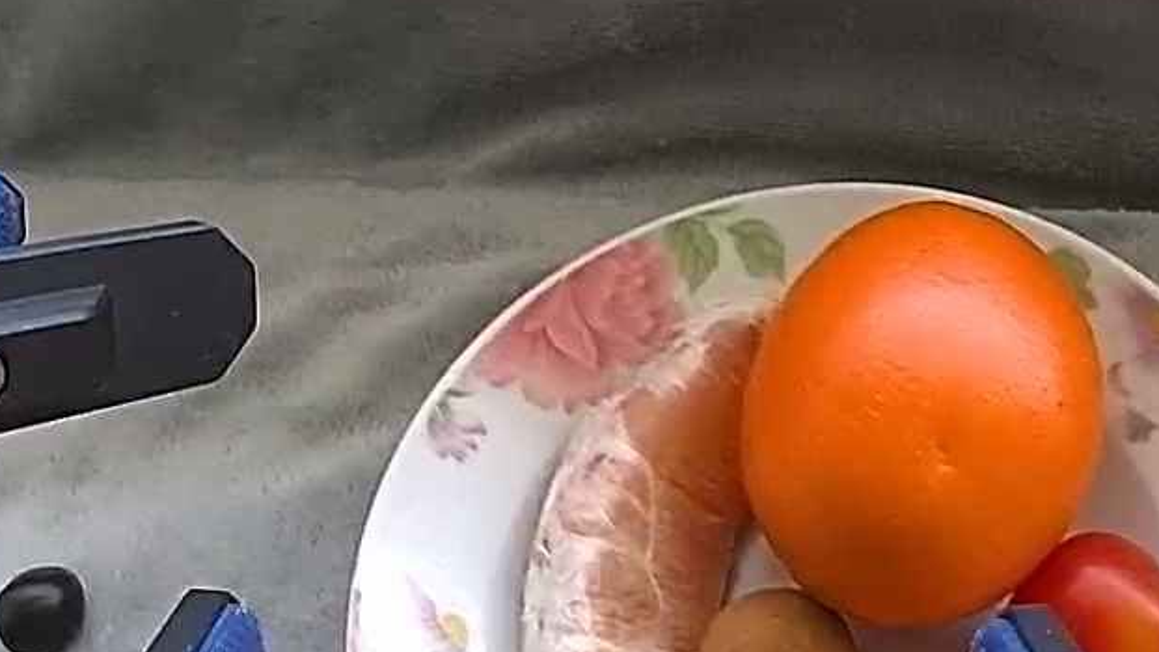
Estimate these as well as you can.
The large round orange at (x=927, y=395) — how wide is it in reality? ~6.8 centimetres
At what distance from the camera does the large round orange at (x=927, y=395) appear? ~17.6 centimetres
